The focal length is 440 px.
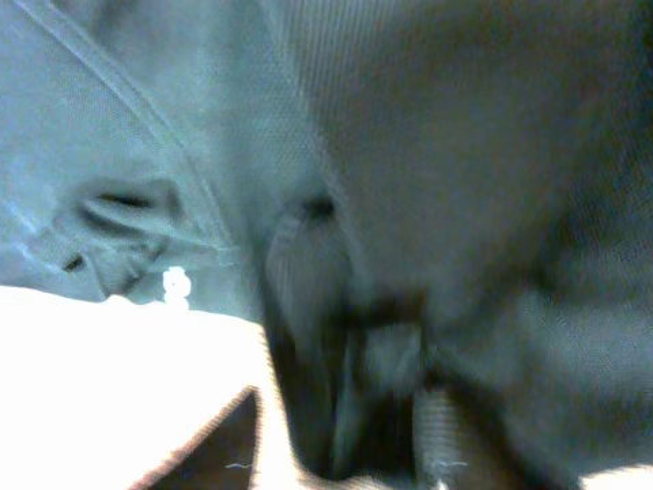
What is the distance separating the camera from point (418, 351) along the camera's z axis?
0.152m

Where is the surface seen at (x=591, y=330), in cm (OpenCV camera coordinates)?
(7.9, 2.5, 12.7)

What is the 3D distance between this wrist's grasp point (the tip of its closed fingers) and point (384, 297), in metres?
0.055

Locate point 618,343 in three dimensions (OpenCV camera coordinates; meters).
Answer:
(0.086, 0.029, 0.125)

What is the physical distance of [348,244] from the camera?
137 millimetres

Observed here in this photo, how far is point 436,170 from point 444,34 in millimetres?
34

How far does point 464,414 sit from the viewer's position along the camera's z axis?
80 millimetres

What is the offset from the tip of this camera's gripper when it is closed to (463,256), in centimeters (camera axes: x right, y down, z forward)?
(3.8, -3.1, 3.8)

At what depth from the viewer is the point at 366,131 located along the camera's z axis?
117mm

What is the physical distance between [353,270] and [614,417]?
0.097m

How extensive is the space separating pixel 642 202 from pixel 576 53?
45 mm

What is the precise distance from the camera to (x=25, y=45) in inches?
5.89

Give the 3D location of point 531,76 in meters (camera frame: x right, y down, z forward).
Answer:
(0.050, -0.041, 0.105)

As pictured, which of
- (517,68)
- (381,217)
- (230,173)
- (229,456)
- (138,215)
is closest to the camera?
(229,456)

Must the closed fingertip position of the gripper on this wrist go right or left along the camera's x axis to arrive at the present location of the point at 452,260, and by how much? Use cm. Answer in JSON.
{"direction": "right", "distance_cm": 3.4}

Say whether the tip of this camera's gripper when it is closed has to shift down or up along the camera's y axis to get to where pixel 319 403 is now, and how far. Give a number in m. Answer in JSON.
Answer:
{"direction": "down", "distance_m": 0.023}

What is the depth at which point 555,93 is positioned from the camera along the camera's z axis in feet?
0.349

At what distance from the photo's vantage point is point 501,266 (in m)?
0.134

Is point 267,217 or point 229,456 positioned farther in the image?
point 267,217

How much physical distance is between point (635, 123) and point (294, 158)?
3.70 inches

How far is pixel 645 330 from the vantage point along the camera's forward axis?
0.395 feet

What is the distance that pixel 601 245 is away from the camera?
122 millimetres

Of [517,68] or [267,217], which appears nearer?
[517,68]

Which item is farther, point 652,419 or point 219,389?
point 219,389

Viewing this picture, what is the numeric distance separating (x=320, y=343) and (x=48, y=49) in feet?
0.440

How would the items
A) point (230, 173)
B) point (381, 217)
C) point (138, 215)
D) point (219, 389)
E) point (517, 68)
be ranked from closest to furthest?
point (517, 68)
point (381, 217)
point (230, 173)
point (138, 215)
point (219, 389)

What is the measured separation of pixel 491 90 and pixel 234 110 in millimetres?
77
